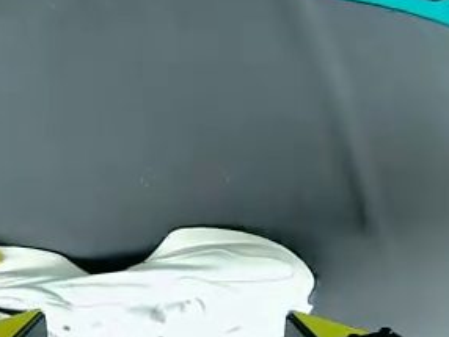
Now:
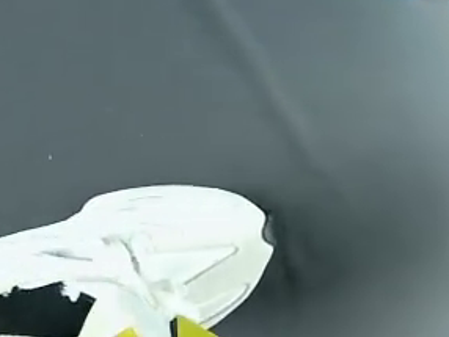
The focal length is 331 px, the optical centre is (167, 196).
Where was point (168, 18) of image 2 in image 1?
[272, 55]
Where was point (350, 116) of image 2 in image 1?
[417, 183]
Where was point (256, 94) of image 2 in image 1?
[338, 153]
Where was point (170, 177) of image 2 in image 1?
[243, 222]
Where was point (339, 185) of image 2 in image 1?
[387, 247]
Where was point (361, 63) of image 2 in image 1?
[444, 128]
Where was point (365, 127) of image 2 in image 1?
[427, 195]
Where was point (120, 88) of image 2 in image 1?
[213, 128]
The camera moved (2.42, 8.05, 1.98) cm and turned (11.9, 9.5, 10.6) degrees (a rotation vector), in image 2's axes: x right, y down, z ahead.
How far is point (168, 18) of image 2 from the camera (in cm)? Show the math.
In image 1: (272, 55)
Lens distortion: too large to triangulate
Estimated depth ≈ 25.2 cm
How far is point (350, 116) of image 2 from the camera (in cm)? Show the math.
In image 1: (417, 183)
Lens distortion: too large to triangulate
Estimated depth ≈ 27.6 cm
